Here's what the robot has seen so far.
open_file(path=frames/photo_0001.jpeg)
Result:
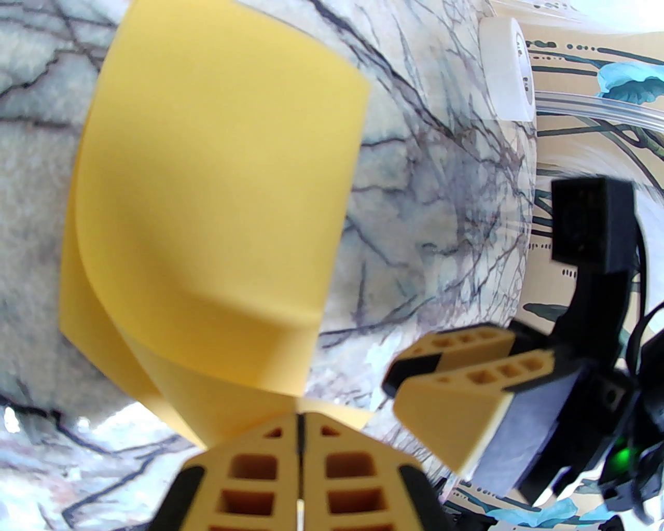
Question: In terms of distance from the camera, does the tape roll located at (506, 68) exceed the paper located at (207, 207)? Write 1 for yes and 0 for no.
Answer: 1

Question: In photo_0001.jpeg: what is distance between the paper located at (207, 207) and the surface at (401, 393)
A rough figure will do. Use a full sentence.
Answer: The Euclidean distance from the paper located at (207, 207) to the surface at (401, 393) measures 9 cm.

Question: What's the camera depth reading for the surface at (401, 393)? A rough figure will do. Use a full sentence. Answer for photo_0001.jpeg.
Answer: The depth at the surface at (401, 393) is 11 cm.

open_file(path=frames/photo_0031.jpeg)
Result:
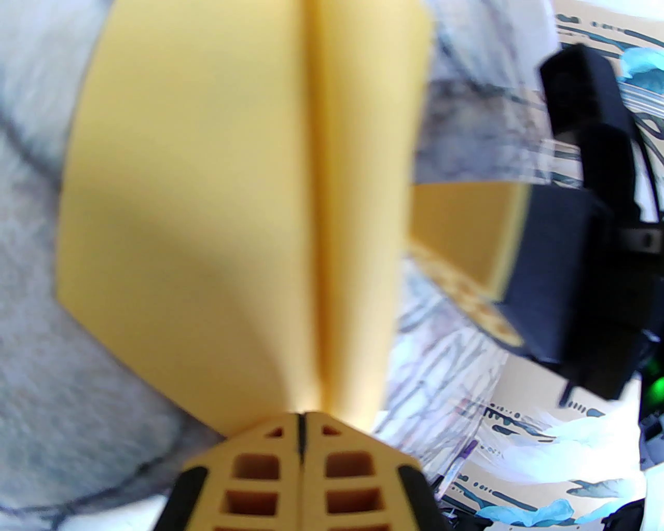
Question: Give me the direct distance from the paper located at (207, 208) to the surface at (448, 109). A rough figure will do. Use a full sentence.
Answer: Going straight from the paper located at (207, 208) to the surface at (448, 109) covers 11 cm.

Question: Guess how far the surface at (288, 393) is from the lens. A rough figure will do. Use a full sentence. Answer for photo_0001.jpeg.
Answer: Along the camera's viewing axis, the surface at (288, 393) is 13 cm out.

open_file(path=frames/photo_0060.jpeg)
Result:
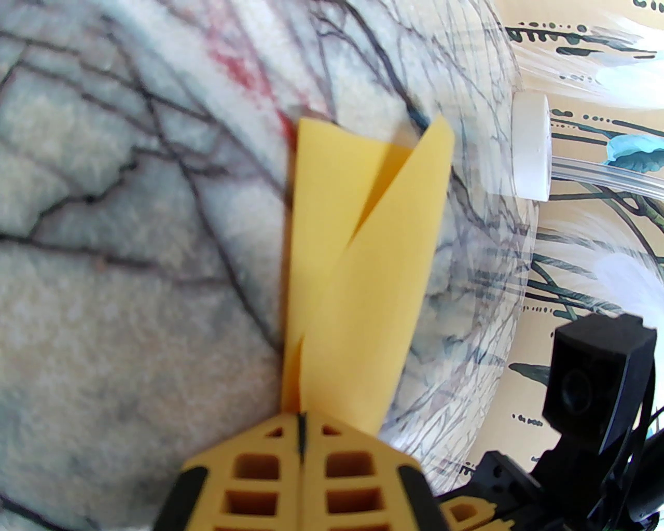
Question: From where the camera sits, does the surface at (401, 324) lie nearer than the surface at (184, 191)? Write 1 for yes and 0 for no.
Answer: 0

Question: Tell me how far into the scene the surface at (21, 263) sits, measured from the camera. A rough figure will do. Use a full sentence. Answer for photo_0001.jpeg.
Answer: The z-distance from the camera to the surface at (21, 263) is 6 cm.

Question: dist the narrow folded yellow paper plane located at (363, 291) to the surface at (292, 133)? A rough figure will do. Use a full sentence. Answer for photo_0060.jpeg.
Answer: Between the narrow folded yellow paper plane located at (363, 291) and the surface at (292, 133), the distance is 5 cm.

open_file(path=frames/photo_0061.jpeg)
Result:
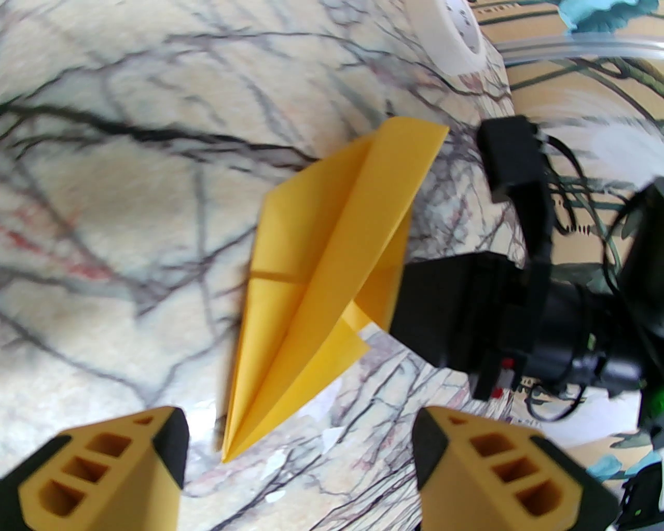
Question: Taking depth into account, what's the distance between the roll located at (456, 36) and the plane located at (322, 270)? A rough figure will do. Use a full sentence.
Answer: In the real scene, the roll located at (456, 36) and the plane located at (322, 270) are separated by 25 cm, point to point.

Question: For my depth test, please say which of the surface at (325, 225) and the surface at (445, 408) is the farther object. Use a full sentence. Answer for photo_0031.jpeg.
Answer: Between the surface at (325, 225) and the surface at (445, 408), the object deeper in the scene is the surface at (445, 408).

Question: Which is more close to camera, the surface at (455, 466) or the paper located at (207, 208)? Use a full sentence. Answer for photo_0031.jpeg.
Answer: Between the surface at (455, 466) and the paper located at (207, 208), the one more in the foreground is the paper located at (207, 208).

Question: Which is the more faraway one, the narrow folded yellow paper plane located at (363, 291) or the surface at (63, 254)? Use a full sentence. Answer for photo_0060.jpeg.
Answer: Of the narrow folded yellow paper plane located at (363, 291) and the surface at (63, 254), the one sitting further away is the narrow folded yellow paper plane located at (363, 291).

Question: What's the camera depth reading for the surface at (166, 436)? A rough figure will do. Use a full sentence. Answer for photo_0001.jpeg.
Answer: The surface at (166, 436) is at a depth of 10 cm.

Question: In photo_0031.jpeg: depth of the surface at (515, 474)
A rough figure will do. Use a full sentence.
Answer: From where the picture was taken, the surface at (515, 474) is about 53 cm away.

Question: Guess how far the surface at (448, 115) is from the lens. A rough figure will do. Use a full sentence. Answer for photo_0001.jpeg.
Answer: The surface at (448, 115) appears at a camera distance of 20 cm.

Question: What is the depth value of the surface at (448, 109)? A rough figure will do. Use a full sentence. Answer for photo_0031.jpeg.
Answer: The z-distance from the camera to the surface at (448, 109) is 12 cm.

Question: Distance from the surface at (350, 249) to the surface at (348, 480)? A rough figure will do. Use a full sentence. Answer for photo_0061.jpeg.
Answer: As the crow flies, the surface at (348, 480) to the surface at (350, 249) is 19 cm.

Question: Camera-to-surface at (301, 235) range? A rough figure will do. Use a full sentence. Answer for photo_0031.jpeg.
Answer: The surface at (301, 235) appears at a camera distance of 8 cm.

